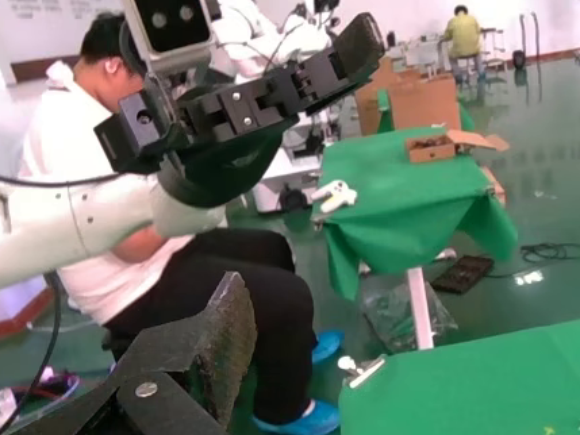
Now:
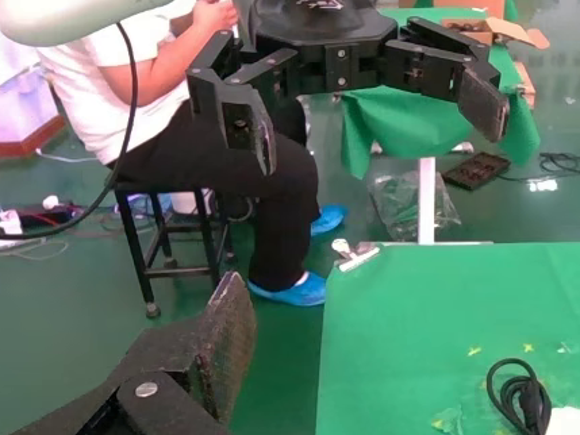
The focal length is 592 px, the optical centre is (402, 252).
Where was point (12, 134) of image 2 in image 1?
[2, 313]
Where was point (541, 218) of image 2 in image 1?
[534, 308]
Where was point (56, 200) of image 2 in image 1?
[51, 372]
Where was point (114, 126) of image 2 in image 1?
[110, 285]
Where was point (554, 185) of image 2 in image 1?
[540, 275]
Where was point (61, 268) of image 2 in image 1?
out of view
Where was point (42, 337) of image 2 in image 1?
out of view
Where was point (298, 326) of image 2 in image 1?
out of view
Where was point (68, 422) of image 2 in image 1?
on the gripper
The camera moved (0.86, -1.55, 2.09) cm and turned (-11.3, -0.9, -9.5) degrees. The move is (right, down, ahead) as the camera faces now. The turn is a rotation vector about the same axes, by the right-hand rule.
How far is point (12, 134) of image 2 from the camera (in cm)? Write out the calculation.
In image 1: (2, 313)
Lens distortion: small
Without the rotation = (2, 313) rotated by (11.3, 0.9, 9.5) degrees = (17, 130)
Parallax in x = 17 − 12 = 5 px, too small to triangulate
Depth by eye ≈ 286.3 cm
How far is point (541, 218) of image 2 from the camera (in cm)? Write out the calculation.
In image 1: (534, 308)
Lens distortion: small
Without the rotation = (534, 308) rotated by (11.3, 0.9, 9.5) degrees = (542, 213)
Parallax in y = 213 − 218 = -5 px, too small to triangulate
Depth by eye ≈ 227.2 cm
